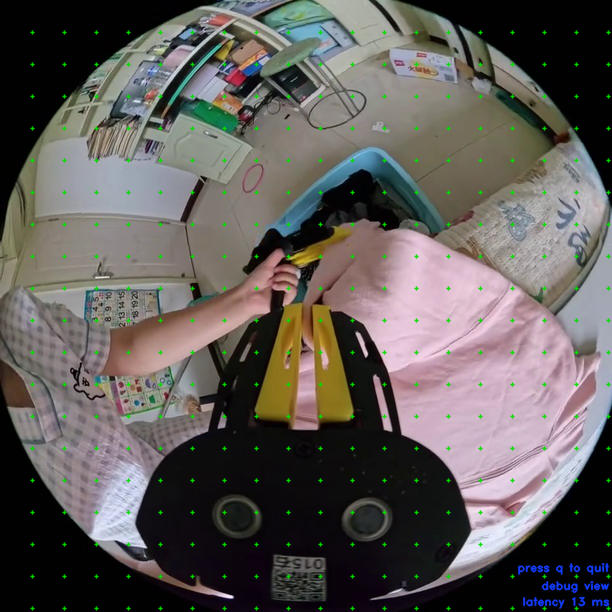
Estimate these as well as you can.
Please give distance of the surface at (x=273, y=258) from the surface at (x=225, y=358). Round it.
141 cm

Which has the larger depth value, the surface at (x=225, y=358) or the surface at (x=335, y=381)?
The surface at (x=225, y=358)

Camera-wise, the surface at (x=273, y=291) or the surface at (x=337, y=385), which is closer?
The surface at (x=337, y=385)

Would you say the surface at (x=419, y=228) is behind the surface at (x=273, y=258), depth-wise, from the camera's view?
Yes

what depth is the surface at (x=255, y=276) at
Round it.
29 cm

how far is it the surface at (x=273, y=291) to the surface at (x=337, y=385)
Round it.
25 cm

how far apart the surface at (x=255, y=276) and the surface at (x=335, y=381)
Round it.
26 cm

